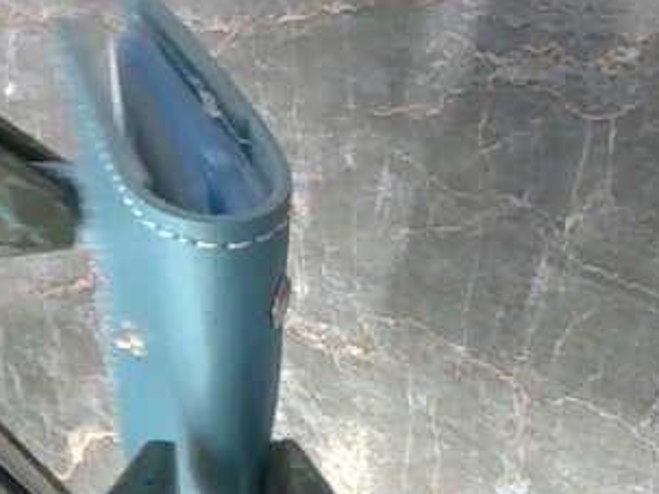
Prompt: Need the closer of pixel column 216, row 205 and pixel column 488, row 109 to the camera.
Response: pixel column 216, row 205

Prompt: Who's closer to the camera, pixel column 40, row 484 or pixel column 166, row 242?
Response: pixel column 166, row 242

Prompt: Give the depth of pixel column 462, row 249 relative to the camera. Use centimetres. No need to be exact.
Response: 23 cm

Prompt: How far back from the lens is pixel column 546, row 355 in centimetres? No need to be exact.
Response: 21 cm

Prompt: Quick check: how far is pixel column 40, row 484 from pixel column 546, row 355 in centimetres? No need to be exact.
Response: 28 cm

